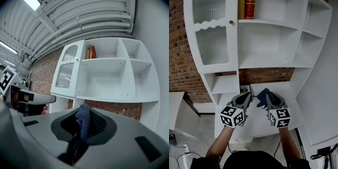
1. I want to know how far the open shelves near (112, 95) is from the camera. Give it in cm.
49.1 centimetres
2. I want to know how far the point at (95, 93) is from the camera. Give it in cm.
56.1 centimetres
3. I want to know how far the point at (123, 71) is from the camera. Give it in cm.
37.4 centimetres
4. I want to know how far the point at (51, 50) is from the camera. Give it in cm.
142.3 centimetres
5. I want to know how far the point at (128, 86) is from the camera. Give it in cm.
29.7 centimetres
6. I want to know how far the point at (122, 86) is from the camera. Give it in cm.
40.9 centimetres
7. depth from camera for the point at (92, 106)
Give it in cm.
59.1 centimetres
